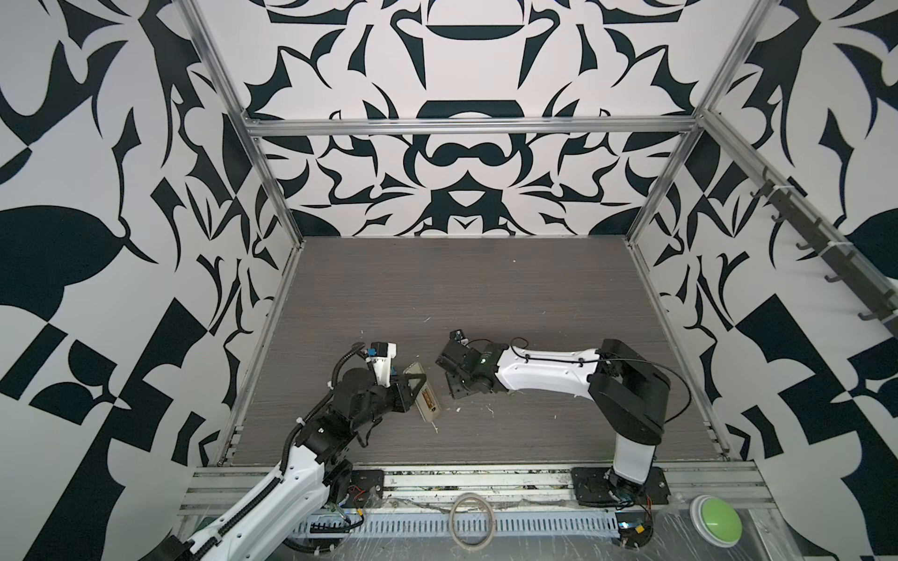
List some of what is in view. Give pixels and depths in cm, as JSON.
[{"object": "green push button", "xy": [715, 521], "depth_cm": 70.0}, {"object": "small electronics board", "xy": [635, 528], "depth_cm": 71.6}, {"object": "coiled beige cable", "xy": [452, 513], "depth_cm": 71.0}]
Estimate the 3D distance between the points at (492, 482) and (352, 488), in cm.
29.7
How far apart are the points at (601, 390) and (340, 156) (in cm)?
91.6
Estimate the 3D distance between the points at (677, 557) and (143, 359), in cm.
106.7
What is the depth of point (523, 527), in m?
0.72
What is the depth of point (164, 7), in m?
0.69
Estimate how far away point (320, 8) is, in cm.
75.3
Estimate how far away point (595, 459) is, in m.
0.80
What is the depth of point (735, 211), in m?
0.83
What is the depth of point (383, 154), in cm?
103.5
